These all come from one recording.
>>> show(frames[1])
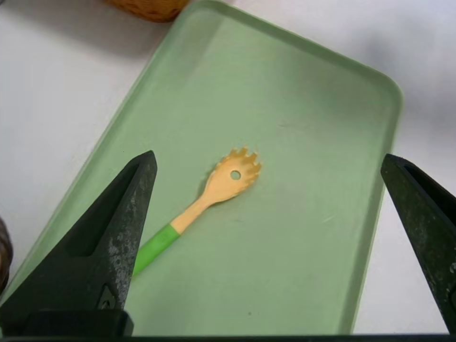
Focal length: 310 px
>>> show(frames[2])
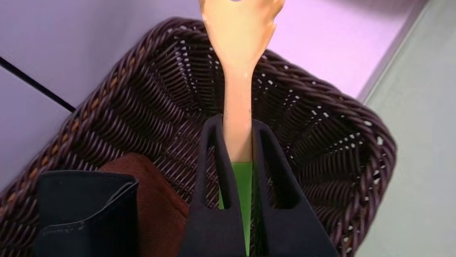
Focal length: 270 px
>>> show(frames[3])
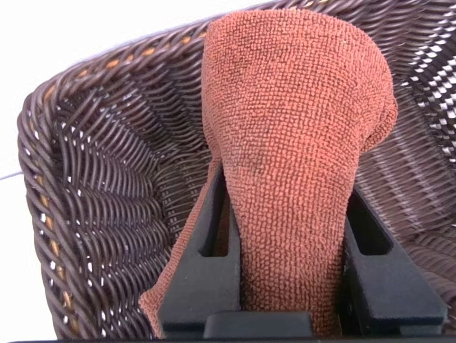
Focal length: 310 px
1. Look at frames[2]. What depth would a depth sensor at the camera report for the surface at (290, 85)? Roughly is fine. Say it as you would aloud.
Nineteen centimetres
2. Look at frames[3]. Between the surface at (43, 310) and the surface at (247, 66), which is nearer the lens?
The surface at (247, 66)
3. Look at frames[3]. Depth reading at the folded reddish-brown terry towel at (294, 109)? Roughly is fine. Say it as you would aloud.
Eight centimetres
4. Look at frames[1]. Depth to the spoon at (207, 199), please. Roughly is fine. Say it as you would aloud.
Twenty-eight centimetres
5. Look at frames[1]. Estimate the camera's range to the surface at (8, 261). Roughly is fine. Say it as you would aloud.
Sixteen centimetres
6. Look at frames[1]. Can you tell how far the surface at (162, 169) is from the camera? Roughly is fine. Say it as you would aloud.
Twenty-nine centimetres
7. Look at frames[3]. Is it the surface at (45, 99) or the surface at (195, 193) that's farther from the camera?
The surface at (195, 193)
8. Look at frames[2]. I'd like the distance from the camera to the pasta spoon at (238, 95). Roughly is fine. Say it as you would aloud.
Ten centimetres
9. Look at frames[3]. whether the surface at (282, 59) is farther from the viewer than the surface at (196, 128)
No
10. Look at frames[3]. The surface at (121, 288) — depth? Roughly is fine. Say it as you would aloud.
Seventeen centimetres
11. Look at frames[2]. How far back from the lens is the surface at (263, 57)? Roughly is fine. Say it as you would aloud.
Twenty centimetres
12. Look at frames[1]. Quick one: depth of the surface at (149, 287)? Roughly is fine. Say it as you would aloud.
Twenty-six centimetres
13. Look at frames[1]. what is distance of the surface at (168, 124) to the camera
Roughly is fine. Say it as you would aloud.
Thirty-one centimetres
